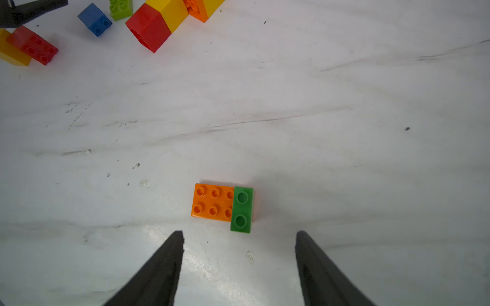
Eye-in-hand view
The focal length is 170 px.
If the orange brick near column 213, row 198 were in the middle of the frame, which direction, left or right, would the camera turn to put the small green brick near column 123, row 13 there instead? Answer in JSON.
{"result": "left"}
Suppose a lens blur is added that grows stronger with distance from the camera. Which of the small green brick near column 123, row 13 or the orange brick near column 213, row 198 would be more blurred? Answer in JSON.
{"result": "the small green brick"}
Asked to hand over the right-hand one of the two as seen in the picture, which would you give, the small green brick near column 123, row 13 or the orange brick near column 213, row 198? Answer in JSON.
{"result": "the orange brick"}
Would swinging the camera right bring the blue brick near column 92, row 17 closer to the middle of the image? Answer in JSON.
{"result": "no"}
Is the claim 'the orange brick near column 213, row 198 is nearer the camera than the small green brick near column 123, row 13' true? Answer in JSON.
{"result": "yes"}
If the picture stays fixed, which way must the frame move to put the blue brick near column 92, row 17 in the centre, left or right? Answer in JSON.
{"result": "left"}
